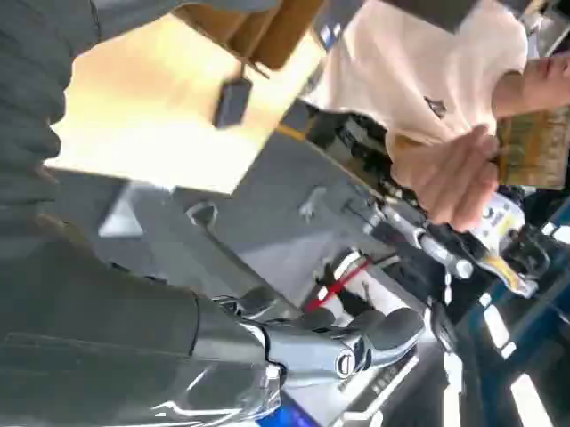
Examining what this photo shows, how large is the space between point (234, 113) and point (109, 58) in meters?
0.217

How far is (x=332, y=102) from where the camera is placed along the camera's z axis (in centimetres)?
108.1

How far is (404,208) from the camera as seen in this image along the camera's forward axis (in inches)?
85.11

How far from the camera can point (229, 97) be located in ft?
1.761

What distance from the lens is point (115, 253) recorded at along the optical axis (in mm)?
1950

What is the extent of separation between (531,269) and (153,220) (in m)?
1.886

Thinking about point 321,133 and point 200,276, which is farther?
point 321,133

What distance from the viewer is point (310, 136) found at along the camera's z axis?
2789 millimetres

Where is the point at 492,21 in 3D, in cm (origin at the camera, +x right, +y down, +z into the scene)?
(44.9, -41.8, 79.8)

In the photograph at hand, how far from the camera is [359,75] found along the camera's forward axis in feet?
3.139

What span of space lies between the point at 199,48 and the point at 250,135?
0.236 meters

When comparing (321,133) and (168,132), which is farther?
(321,133)

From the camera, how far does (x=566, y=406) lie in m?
2.774

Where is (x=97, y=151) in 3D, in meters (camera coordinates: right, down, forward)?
(-0.201, -0.067, 0.435)

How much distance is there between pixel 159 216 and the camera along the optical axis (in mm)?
1657

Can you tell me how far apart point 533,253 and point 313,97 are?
1.578 metres

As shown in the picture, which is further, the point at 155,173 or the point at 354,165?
the point at 354,165

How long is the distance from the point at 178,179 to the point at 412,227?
171.0 cm

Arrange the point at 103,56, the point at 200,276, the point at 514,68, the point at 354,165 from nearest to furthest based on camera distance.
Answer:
the point at 103,56 → the point at 514,68 → the point at 200,276 → the point at 354,165

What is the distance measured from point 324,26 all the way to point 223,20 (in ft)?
1.118

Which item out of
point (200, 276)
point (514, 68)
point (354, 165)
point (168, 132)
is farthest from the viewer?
point (354, 165)

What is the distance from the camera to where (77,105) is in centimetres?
37.6

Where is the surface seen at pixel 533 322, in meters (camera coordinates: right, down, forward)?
(2.314, 1.020, 3.379)
